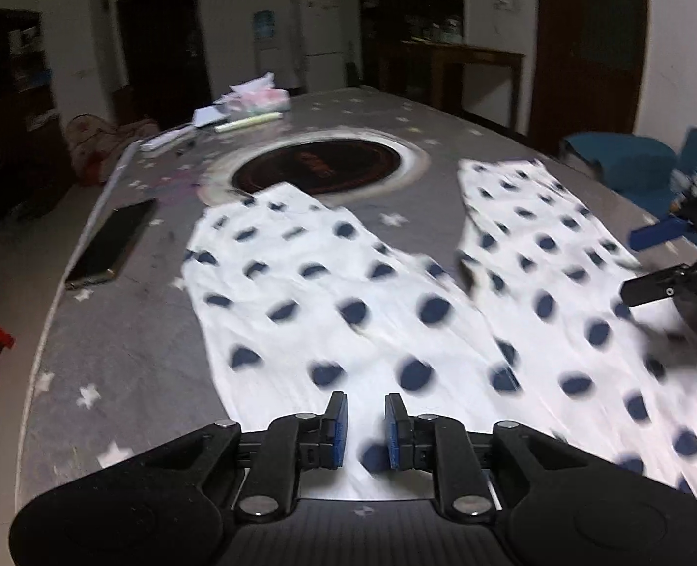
When pixel (277, 9) and pixel (493, 212) are compared by camera distance, the farther is pixel (277, 9).
From the lens, pixel (439, 279) is about 238 mm away.
Between pixel (246, 198) and pixel (316, 268), the greater distance from the camera belongs to pixel (246, 198).
The camera sees pixel (144, 332) at a depth of 247 mm.
Taking depth into account, pixel (212, 203) and pixel (246, 198) are 44 mm apart.
A straight line from pixel (439, 279) to pixel (277, 9) would be 4946 mm long.
